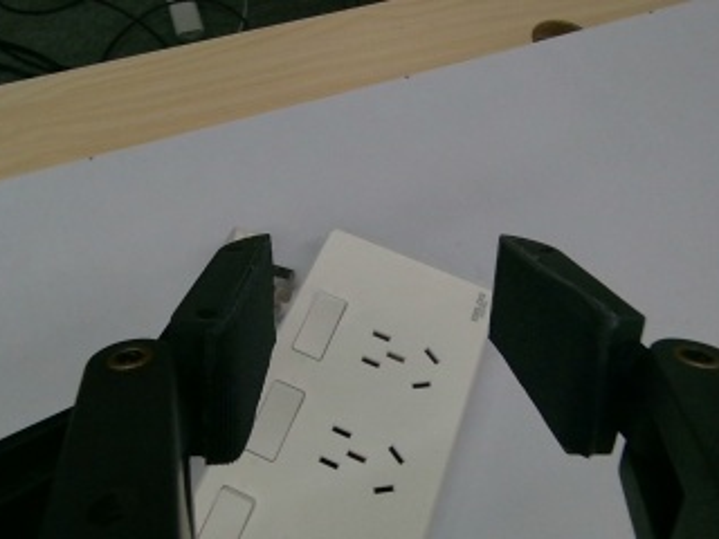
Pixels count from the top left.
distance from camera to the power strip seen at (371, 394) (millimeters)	203
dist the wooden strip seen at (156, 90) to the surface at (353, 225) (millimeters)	174
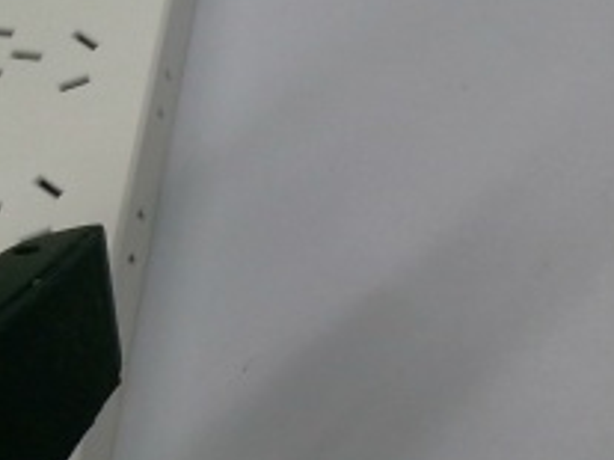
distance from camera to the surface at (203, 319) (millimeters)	184
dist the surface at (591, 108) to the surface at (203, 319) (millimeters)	142
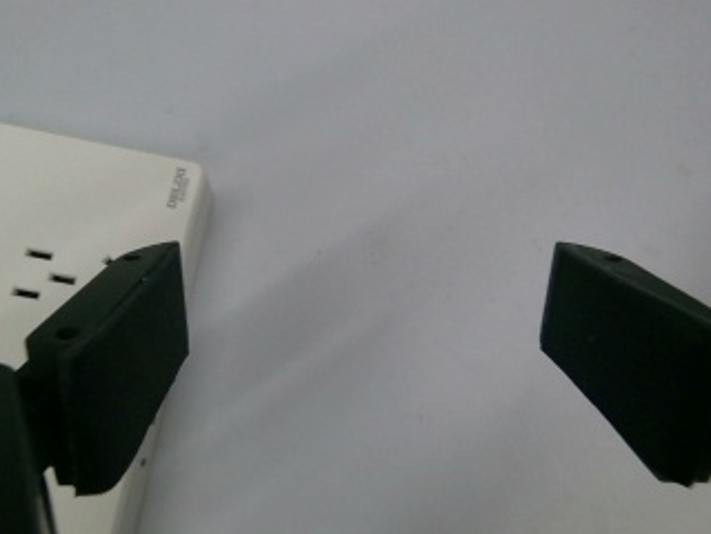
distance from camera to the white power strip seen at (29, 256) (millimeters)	145
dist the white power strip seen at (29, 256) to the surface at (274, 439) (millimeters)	99
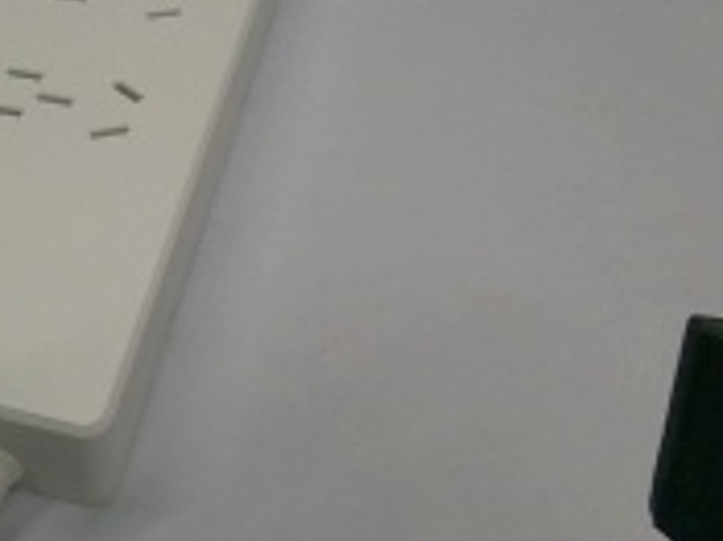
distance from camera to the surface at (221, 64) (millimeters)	203
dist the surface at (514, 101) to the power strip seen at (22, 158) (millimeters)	133
